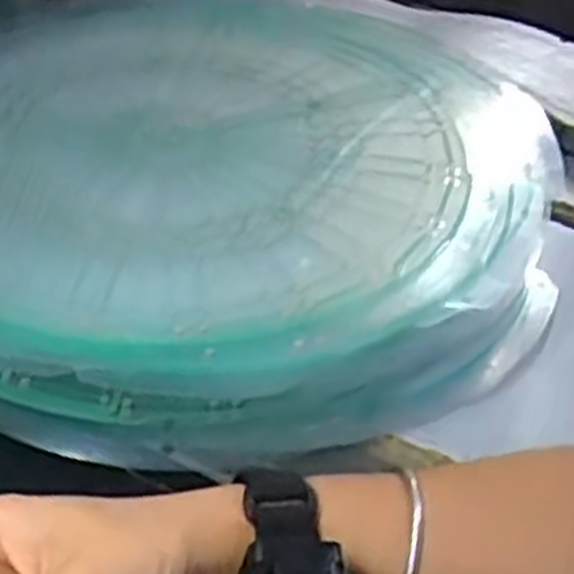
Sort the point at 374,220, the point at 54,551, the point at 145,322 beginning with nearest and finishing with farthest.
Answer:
1. the point at 54,551
2. the point at 145,322
3. the point at 374,220

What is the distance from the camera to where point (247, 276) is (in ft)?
1.53

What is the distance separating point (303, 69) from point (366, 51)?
2.02 inches

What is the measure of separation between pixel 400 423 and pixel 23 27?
1.266 ft

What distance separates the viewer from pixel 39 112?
56.0 centimetres

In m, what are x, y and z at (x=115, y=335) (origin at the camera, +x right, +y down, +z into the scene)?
(-0.077, 0.022, 0.434)

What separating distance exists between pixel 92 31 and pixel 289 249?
263 mm

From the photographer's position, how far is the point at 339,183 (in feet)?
1.74

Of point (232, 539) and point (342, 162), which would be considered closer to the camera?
point (232, 539)

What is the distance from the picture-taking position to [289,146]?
55.5 centimetres

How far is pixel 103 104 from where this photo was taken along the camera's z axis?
1.875ft

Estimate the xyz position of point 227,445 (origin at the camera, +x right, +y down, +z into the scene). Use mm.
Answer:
(-28, 76, 462)

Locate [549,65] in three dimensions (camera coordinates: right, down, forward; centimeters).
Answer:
(20.4, -17.2, 76.5)

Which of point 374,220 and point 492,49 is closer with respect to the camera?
point 374,220

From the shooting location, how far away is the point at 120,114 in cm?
56.6

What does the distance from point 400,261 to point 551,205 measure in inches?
9.13

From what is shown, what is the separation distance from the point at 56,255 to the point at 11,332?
53 millimetres

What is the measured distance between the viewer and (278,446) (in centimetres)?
47.1

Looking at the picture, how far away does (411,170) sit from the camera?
55.1cm

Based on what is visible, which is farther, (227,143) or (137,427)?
(227,143)

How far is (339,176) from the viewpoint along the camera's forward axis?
0.53 metres

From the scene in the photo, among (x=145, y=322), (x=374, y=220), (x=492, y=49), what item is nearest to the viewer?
(x=145, y=322)

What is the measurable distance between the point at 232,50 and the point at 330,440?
285 millimetres
